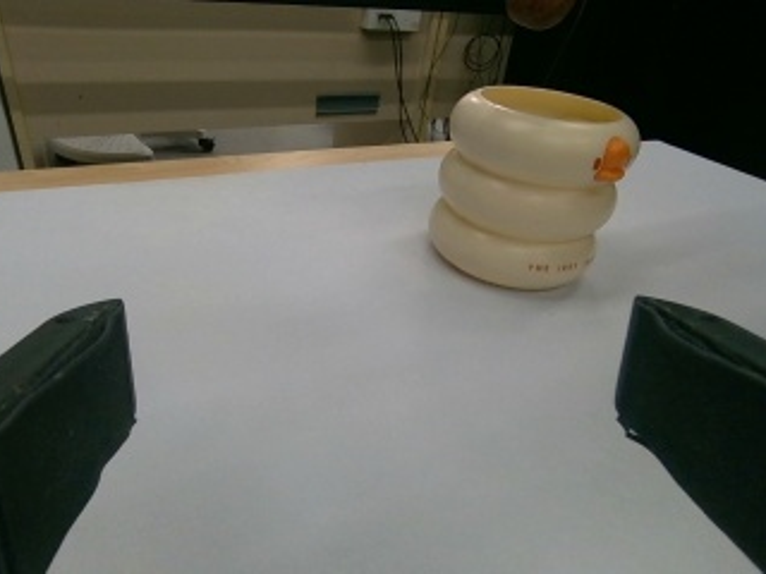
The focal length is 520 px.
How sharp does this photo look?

It is somewhat soft and grainy, with fine details a bit blurry.

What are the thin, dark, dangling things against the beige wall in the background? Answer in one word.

Cables

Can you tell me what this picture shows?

A cream-colored, ring-shaped cup or holder with an orange duck-like bill stands on a white tabletop, with two dark gripper fingers at the sides and a beige wall with cables behind.

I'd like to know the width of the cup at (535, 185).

about 9.6 cm

